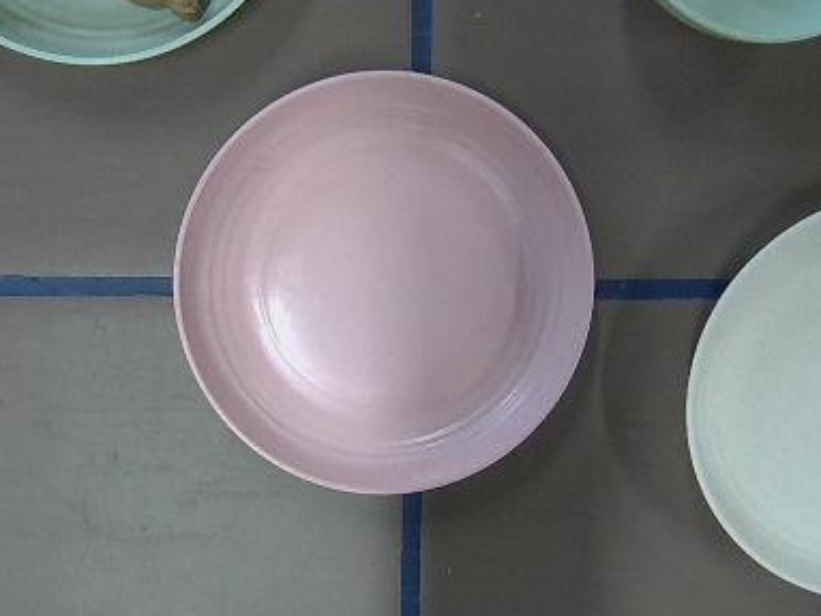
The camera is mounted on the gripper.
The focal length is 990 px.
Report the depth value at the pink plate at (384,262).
49.8 cm
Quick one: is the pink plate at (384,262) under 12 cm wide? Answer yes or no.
No
